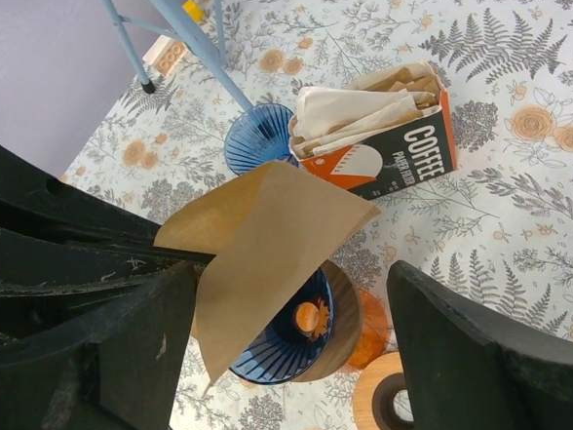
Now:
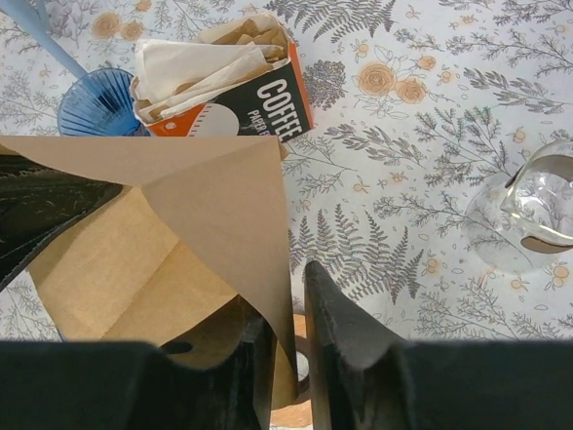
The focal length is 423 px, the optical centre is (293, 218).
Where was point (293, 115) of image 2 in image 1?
[437, 157]
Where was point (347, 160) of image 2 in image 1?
[489, 205]
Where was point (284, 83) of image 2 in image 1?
[431, 128]
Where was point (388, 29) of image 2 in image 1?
[552, 71]
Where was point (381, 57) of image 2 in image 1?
[540, 100]
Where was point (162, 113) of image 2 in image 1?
[314, 150]
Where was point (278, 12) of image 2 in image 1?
[432, 51]
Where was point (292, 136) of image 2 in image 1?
[434, 175]
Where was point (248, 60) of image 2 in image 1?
[399, 107]
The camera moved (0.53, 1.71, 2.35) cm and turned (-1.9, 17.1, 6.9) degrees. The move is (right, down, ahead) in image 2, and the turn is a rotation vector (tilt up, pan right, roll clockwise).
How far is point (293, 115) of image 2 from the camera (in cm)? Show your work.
Match in image 1: (437, 157)
Lens distortion: small
With the camera's turn undone = (437, 157) rotated by (1.9, -17.1, -6.9) degrees = (298, 137)
Parallax in y = 137 - 115 = 22 px
Pixels from centre = 137 - 218 = -81 px
Depth = (focal length * move down - pixels from centre * move ahead) / parallax = (423 * 1.71 - (-81) * 2.35) / 22 = (723.33 - (-190.35)) / 22 = 913.68 / 22 = 41.5 cm
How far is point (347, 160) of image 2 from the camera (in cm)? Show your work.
Match in image 1: (489, 205)
Lens distortion: small
With the camera's turn undone = (489, 205) rotated by (1.9, -17.1, -6.9) degrees = (348, 178)
Parallax in y = 178 - 160 = 18 px
Pixels from centre = 178 - 218 = -40 px
Depth = (focal length * move down - pixels from centre * move ahead) / parallax = (423 * 1.71 - (-40) * 2.35) / 18 = (723.33 - (-94)) / 18 = 817.33 / 18 = 45.4 cm
